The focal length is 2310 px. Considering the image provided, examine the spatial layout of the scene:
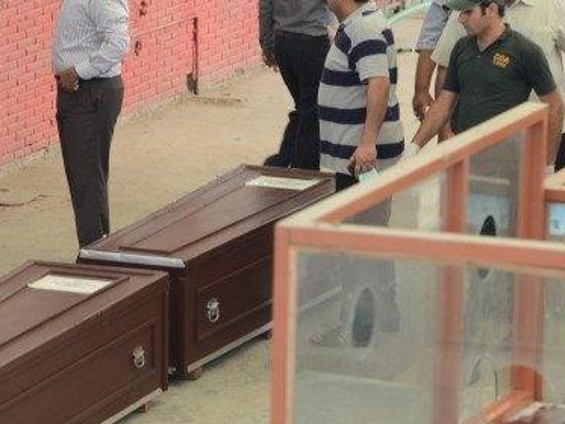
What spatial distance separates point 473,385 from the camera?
23.2 feet

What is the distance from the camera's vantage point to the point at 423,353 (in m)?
6.85

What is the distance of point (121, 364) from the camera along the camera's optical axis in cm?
999

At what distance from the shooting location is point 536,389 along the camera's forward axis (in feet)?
23.8

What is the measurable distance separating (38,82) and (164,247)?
4563 millimetres

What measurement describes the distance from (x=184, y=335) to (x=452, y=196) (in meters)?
3.47

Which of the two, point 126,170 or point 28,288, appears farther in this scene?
point 126,170

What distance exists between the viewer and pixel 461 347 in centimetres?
690

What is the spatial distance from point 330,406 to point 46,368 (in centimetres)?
290

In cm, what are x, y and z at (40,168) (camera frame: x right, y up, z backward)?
(-159, 28, -1505)

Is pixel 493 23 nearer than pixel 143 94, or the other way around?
pixel 493 23

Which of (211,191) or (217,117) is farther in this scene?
(217,117)

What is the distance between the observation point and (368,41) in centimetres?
1105

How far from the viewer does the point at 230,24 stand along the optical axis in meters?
18.0

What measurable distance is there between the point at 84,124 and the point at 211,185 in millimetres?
751

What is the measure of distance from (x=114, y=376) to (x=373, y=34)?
7.36ft

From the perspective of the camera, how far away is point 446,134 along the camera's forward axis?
11289mm

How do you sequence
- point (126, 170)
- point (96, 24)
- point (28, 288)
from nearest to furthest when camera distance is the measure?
1. point (28, 288)
2. point (96, 24)
3. point (126, 170)

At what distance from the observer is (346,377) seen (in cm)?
665

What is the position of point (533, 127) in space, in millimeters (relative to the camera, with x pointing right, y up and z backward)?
(871, 292, -8029)

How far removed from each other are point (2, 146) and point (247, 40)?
13.1ft

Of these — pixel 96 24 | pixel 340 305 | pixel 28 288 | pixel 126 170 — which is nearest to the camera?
pixel 340 305

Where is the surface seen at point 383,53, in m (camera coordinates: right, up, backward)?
(0.49, 0.76, -11.09)
